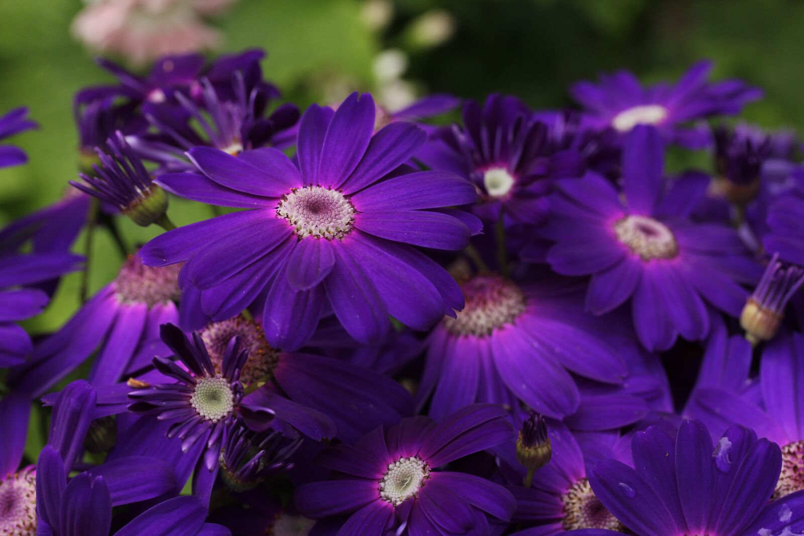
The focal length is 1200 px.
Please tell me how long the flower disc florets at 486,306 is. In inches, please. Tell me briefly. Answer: Roughly 0.5 inches.
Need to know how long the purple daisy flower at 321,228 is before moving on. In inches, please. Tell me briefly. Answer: Looks like 1.9 inches.
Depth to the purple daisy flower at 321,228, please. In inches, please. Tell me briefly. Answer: It's roughly 6.8 inches from the lens.
